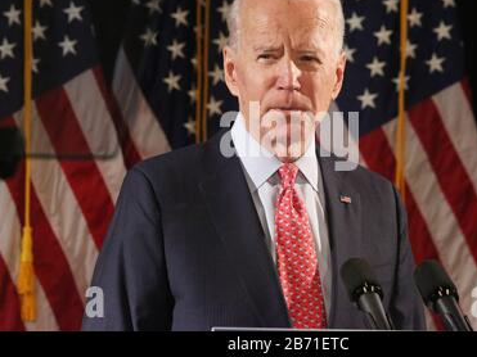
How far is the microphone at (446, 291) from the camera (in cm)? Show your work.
Edges: (425, 260), (455, 331)
Physical size parallel to the image plane ≈ 13.7 cm
Size in the image = √((455 − 425)² + (331 − 260)²) = 77 px
Focal length ≈ 1900 px
Distance = focal length × physical size / size in the image = 1900 × 13.7 / 77 = 338.1 cm
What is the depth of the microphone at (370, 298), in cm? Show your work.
Edges: (350, 258), (382, 329)
Physical size parallel to the image plane ≈ 14.0 cm
Size in the image = √((382 − 350)² + (329 − 258)²) = 78 px
Distance = focal length × physical size / size in the image = 1900 × 14.0 / 78 = 341.0 cm
